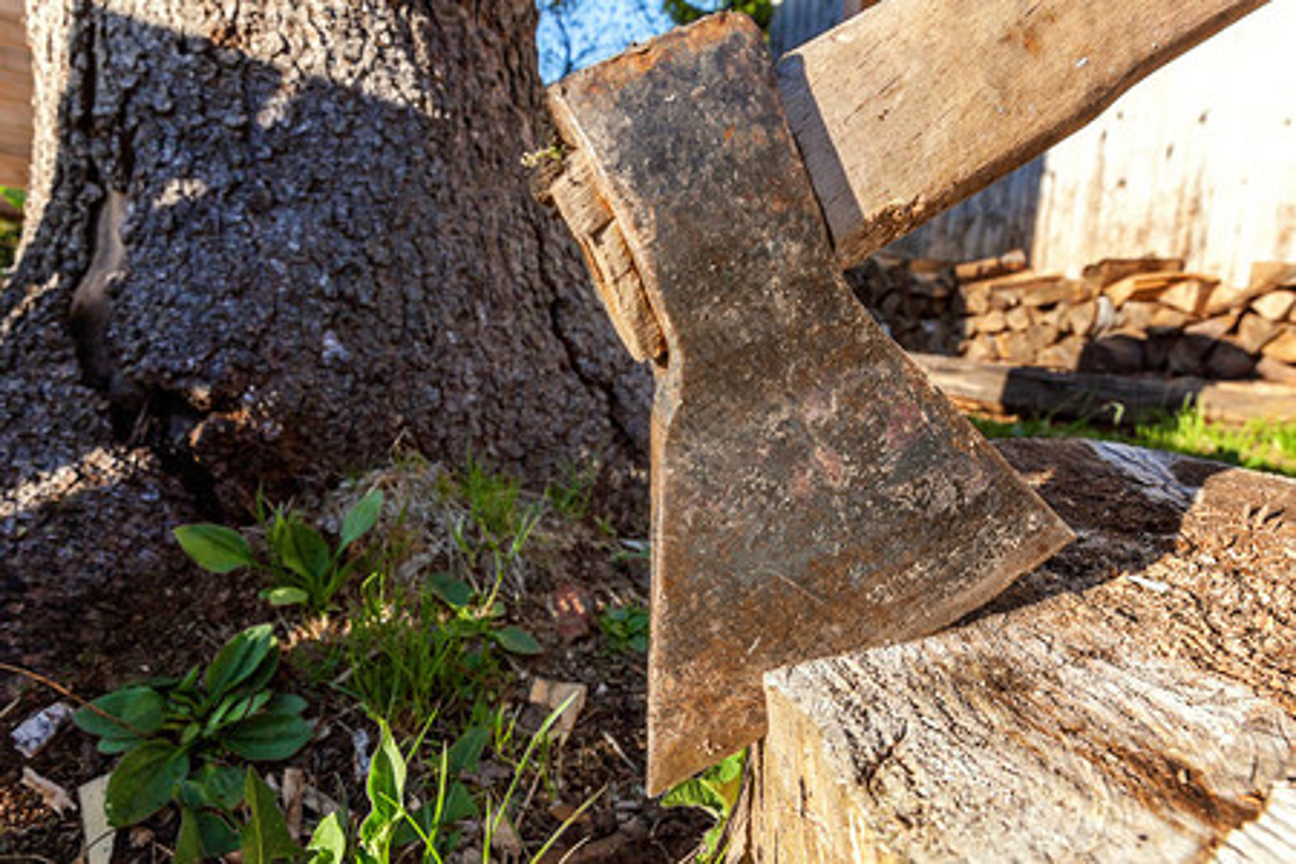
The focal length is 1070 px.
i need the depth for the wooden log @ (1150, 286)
202.0 centimeters
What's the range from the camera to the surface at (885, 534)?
47.8 centimeters
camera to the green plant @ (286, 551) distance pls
68.5 centimeters
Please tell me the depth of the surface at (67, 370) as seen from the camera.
72.1 centimeters
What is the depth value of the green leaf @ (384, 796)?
50.3 centimeters
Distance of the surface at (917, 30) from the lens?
48.2 centimeters
